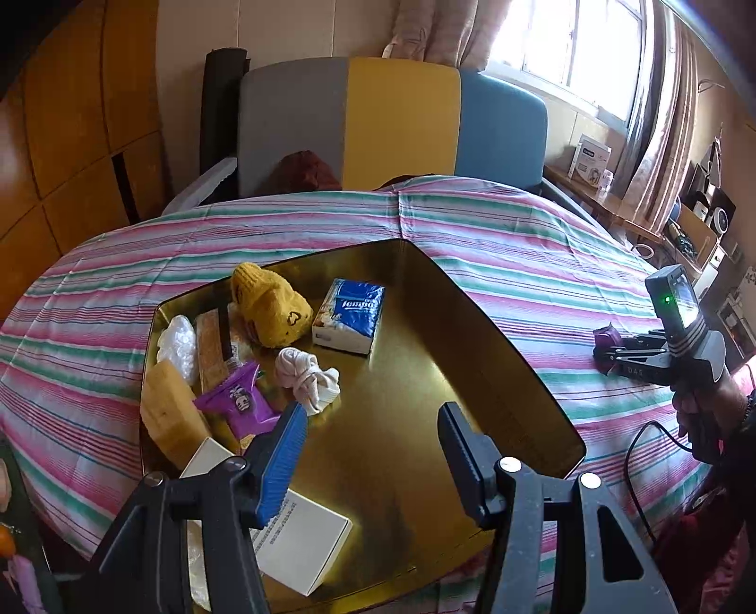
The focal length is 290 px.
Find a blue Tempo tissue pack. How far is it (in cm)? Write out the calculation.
Position in the image: (352, 314)
Edge pixels: (318, 308), (378, 323)
Size in the image = sqrt((378 - 318)^2 + (323 - 308)^2) = 62 px
Actual size: about 5.4 cm
Distance = focal length * actual size / size in the image = 290 * 5.4 / 62 = 25.3 cm
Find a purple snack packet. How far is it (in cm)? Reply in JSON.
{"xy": [241, 399], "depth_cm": 17.6}
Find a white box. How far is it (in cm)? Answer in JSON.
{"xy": [302, 543], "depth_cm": 11.1}
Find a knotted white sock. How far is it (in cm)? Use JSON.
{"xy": [307, 378], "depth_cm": 20.4}
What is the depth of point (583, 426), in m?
0.215
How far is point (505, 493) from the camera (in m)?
0.063
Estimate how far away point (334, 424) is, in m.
0.214
